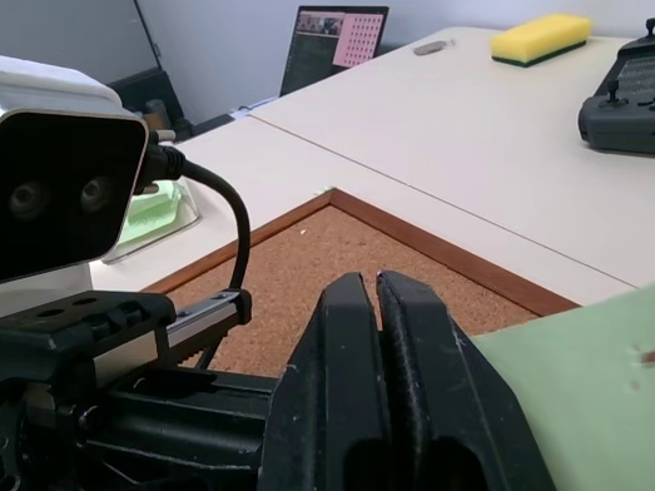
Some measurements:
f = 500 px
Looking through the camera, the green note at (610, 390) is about 0.070m away.
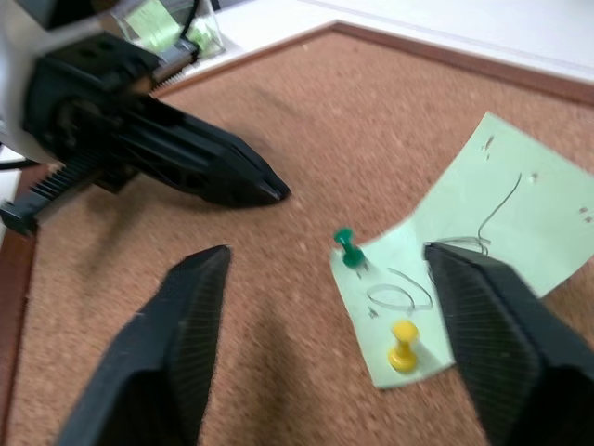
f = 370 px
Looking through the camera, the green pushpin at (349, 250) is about 0.122m away.
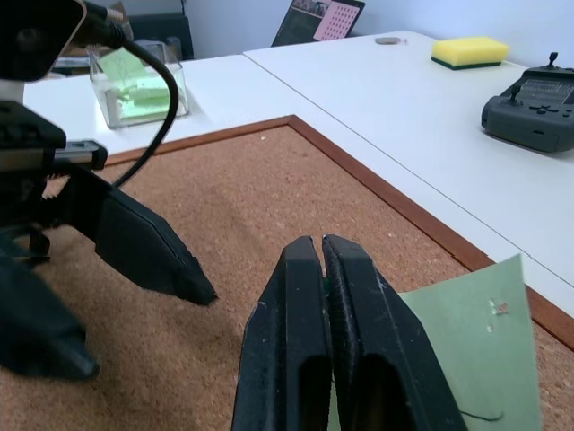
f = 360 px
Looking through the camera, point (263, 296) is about 0.074m away.
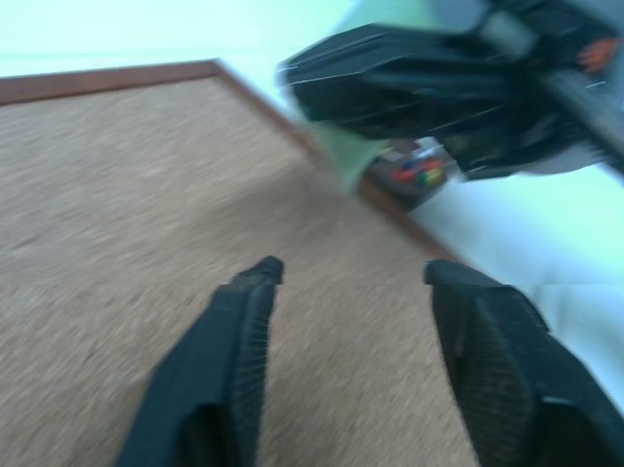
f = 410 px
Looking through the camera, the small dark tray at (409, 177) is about 0.292m away.
